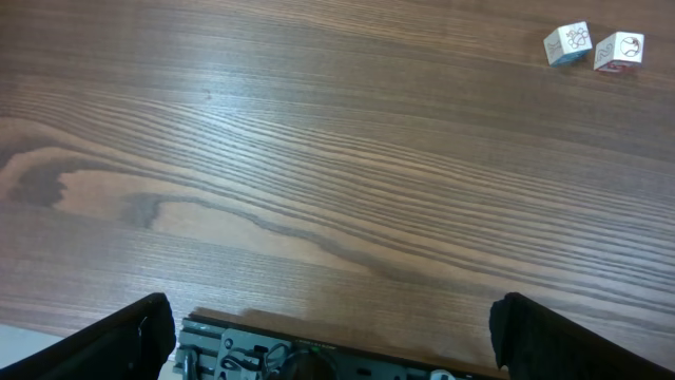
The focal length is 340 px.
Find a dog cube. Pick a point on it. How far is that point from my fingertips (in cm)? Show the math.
Where the fingertips would meet: at (334, 312), depth ≈ 9.5 cm
Dog cube: at (567, 45), depth ≈ 35.9 cm
Ahead = object depth - fingertip depth = 35.9 - 9.5 = 26.4 cm
Right of the fingertips ≈ 24.5 cm
Down from the fingertips ≈ -18.7 cm
Total distance = √(ahead² + right² + down²) = √(26.4² + 24.5² + (-18.7)²) = 40.6 cm
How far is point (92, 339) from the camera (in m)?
0.07
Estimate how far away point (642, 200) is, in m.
0.37
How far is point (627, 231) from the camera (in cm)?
37.3
